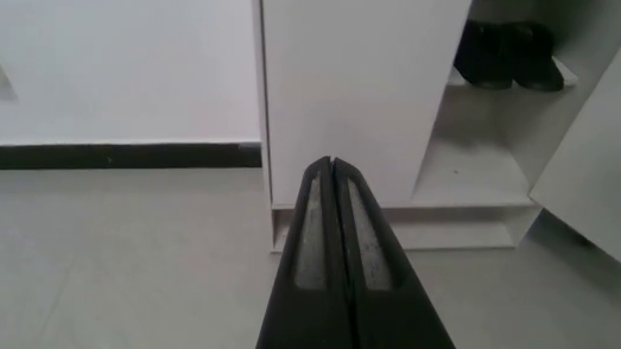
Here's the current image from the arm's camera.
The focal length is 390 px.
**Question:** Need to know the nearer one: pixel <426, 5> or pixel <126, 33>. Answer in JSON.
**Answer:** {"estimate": "pixel <426, 5>"}

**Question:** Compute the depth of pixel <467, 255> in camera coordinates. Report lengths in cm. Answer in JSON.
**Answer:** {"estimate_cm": 74.9}

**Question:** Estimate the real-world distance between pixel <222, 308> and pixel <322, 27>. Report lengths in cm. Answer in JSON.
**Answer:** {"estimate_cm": 46.5}

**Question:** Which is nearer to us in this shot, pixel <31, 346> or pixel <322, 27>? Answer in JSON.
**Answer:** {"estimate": "pixel <322, 27>"}

